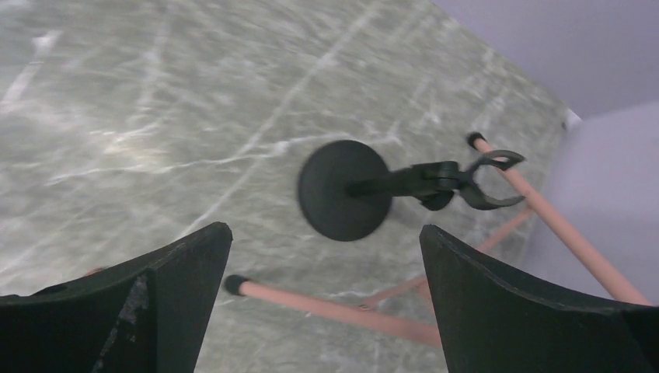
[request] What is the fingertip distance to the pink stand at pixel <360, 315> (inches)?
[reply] The gap is 5.3 inches.
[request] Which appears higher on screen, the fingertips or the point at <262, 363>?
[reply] The fingertips are higher in the photo.
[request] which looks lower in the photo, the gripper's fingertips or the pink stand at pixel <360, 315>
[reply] In the photo, the pink stand at pixel <360, 315> appears lower than the gripper's fingertips.
